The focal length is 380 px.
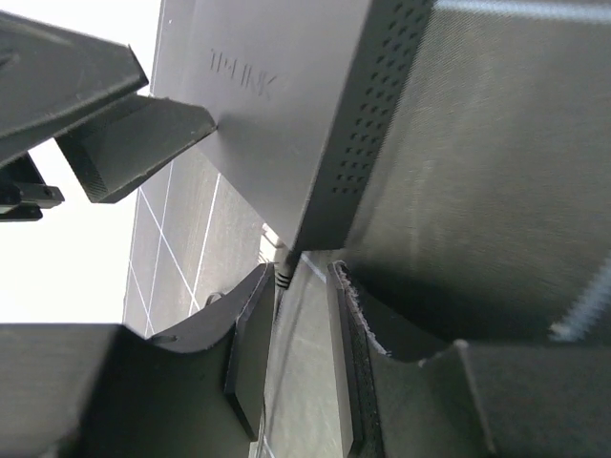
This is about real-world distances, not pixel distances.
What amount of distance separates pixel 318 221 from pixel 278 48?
69 mm

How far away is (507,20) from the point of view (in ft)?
0.326

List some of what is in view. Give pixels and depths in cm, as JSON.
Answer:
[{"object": "grey plug", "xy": [269, 243], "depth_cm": 16.7}]

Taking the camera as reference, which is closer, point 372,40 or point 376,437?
point 376,437

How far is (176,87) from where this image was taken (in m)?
0.333

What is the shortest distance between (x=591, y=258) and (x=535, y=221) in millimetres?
15

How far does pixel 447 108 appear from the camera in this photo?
11.4 cm

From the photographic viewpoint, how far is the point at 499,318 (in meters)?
0.101

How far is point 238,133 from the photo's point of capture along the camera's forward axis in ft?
0.570

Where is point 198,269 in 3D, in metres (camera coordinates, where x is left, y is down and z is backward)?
(0.084, 0.032, -0.288)

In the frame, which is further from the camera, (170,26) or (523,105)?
(170,26)

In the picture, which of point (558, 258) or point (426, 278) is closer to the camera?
point (558, 258)

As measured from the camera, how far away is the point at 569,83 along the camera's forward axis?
0.088m

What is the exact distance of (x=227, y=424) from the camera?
0.228 feet

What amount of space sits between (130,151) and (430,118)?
15.0 cm

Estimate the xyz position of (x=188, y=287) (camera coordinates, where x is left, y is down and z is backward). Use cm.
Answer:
(9.7, 4.9, -30.7)

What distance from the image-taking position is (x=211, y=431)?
65 millimetres

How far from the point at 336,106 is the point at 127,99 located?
0.127 meters
